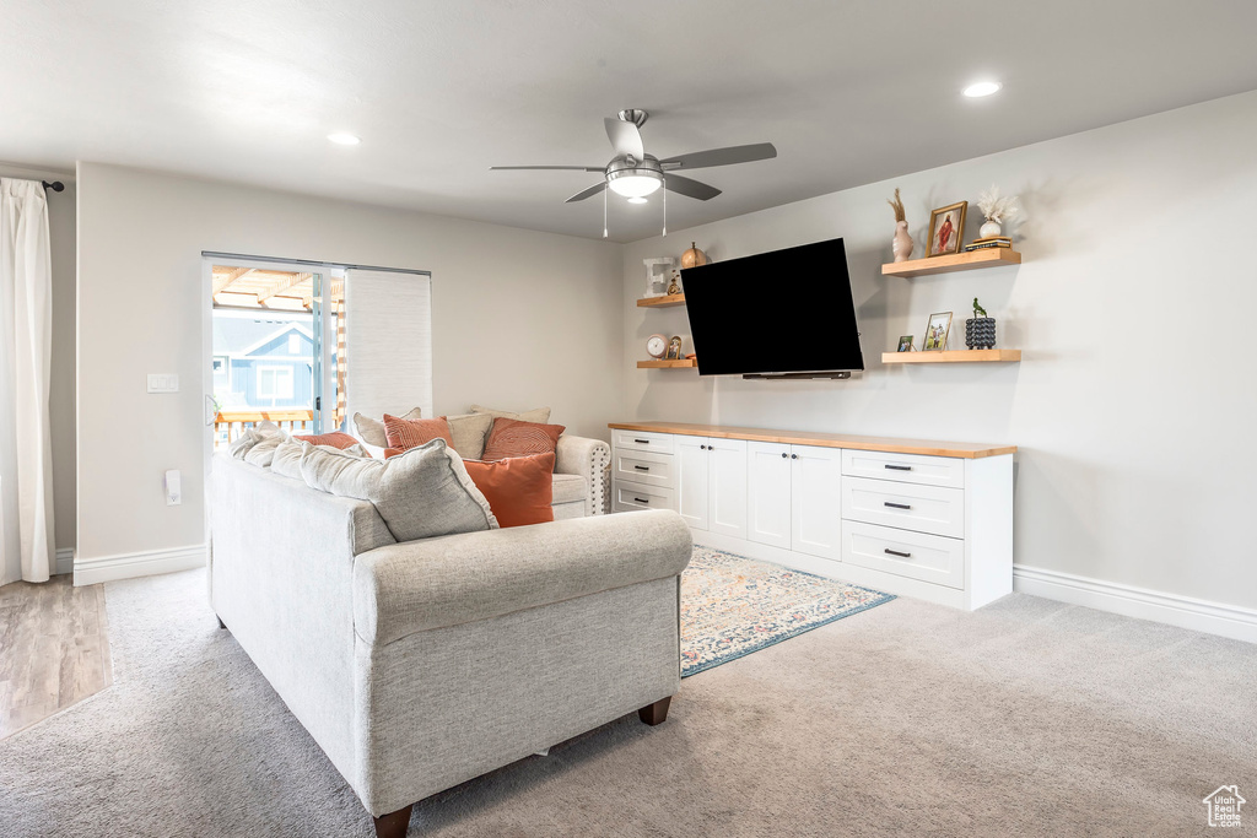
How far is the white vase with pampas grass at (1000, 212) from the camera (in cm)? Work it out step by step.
Endpoints: (994, 186), (993, 237)
Physical size: about 27.2 cm
Apparent size = sqrt((994 - 993)^2 + (237 - 186)^2) = 51 px
Focal length: about 690 px
Depth = focal length * physical size / apparent size = 690 * 27.2 / 51 = 368.0 cm
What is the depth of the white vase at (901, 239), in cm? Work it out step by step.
Endpoints: (902, 221), (902, 262)
Physical size: about 24.2 cm
Apparent size = 262 - 221 = 41 px
Depth = focal length * physical size / apparent size = 690 * 24.2 / 41 = 407.3 cm
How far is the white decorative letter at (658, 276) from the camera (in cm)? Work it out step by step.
Endpoints: (660, 257), (660, 296)
Physical size: about 32.1 cm
Apparent size = 296 - 257 = 39 px
Depth = focal length * physical size / apparent size = 690 * 32.1 / 39 = 567.9 cm
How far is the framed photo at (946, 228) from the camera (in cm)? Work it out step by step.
Endpoints: (966, 201), (925, 256)
Physical size: about 38.9 cm
Apparent size = sqrt((966 - 925)^2 + (256 - 201)^2) = 69 px
Depth = focal length * physical size / apparent size = 690 * 38.9 / 69 = 389.0 cm
